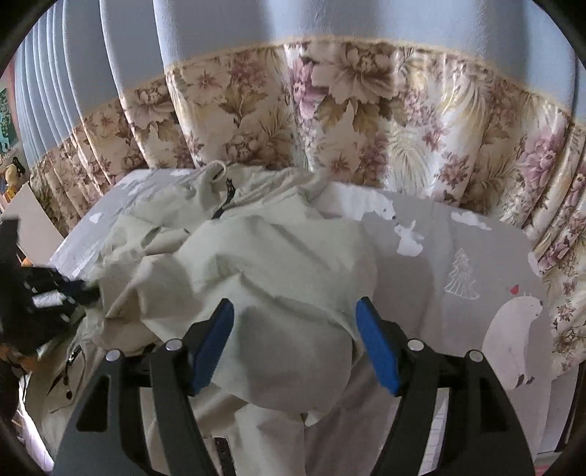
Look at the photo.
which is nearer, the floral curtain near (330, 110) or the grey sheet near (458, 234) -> The grey sheet
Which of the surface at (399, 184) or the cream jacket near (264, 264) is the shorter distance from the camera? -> The cream jacket near (264, 264)
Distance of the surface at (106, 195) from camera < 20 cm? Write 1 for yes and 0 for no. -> 0
